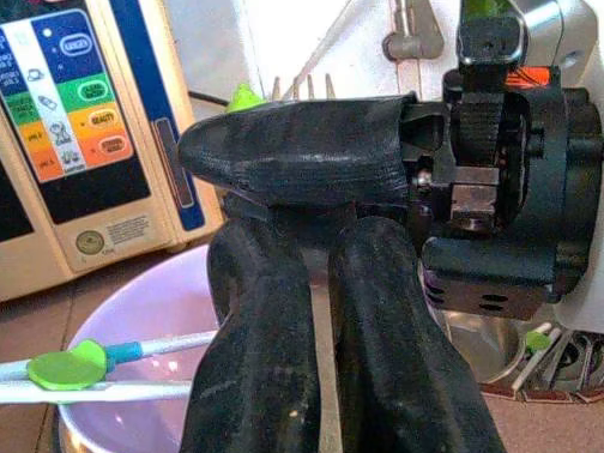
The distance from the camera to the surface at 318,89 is 21.8 inches.
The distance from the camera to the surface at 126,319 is 8.9 inches.
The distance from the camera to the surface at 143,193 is 14.0 inches.
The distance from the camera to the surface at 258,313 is 2.8 inches.
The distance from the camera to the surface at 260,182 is 5.0 inches.
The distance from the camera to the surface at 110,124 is 13.1 inches.
